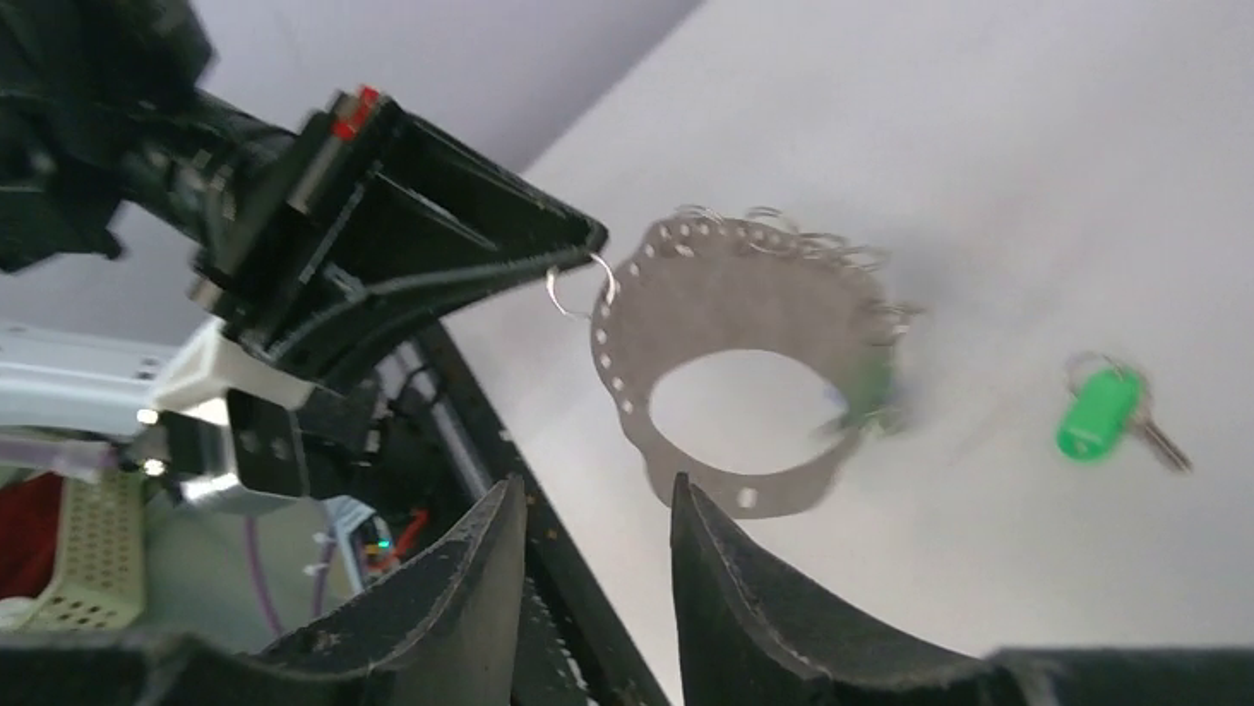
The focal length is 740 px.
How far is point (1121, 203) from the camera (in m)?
0.386
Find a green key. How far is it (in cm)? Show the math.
Pixel: (1095, 427)
Edge pixels: (1079, 460), (1123, 368)
Span in pixels = √((1123 − 1079)² + (460 − 368)²) = 102 px
True span ≈ 4.8 cm
Distance from the camera = focal length × true span / span in pixels = 740 × 4.8 / 102 = 34.8 cm
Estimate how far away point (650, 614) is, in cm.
41.5
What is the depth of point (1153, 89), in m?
0.409
